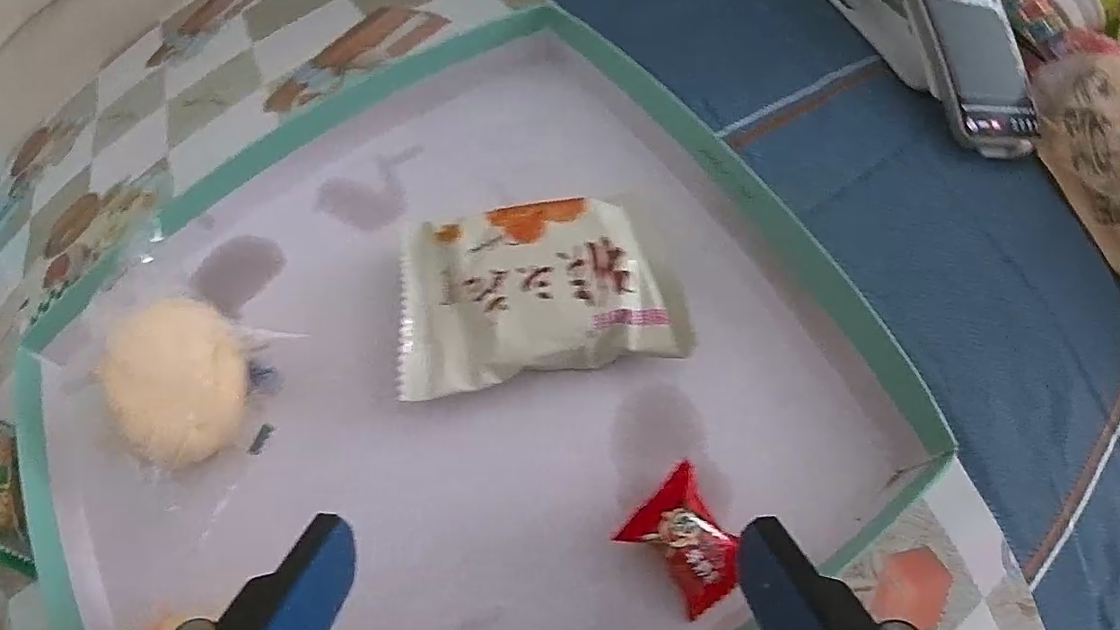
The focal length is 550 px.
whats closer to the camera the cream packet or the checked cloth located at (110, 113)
Closer: the cream packet
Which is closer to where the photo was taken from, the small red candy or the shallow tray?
Should be the small red candy.
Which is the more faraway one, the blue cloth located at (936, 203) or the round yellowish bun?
That would be the blue cloth.
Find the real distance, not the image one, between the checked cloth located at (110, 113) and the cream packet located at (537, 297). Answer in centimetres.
About 35.4 cm apart.
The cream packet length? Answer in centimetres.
About 7.9 cm.
